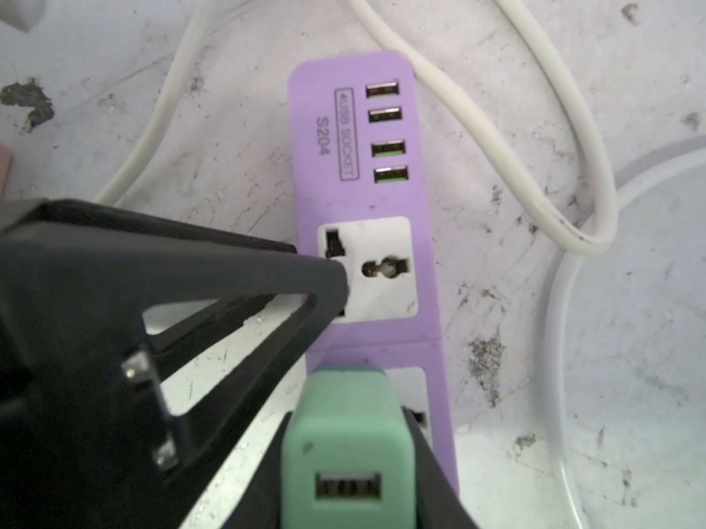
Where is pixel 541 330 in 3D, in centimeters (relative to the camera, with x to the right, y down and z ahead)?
(8.3, 2.7, 13.5)

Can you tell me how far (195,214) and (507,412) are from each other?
6.50 inches

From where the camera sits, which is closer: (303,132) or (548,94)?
(303,132)

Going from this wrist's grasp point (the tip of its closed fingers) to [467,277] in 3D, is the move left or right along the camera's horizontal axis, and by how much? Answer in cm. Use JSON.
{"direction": "right", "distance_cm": 5.5}

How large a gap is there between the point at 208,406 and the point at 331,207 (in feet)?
0.229

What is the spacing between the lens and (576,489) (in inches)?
5.05

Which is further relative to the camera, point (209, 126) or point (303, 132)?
point (209, 126)

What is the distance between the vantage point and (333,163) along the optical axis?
110 millimetres

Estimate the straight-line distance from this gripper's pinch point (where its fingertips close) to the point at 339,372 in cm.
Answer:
1.5

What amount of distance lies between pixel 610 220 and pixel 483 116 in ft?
0.229

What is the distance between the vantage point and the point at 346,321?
10.6 cm

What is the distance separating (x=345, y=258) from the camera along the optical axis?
0.354ft

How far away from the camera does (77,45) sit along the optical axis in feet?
0.487

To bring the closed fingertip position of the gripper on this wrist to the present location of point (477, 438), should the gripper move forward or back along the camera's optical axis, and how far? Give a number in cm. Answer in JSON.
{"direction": "forward", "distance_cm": 3.7}

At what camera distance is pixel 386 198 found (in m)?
0.108

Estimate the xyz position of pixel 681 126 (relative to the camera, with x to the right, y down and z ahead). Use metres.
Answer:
(0.152, -0.060, 0.140)

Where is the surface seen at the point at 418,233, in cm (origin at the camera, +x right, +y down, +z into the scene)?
(2.3, -1.1, 10.7)

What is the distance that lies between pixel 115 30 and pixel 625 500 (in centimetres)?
31.5

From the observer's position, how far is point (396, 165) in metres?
0.110

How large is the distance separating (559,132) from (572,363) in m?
0.098

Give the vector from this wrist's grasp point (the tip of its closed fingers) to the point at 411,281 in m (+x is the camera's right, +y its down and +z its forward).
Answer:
(0.024, -0.042, 0.011)

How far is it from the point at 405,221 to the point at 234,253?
2.39 inches

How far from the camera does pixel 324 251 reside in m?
0.108

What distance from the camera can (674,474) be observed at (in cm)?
13.0
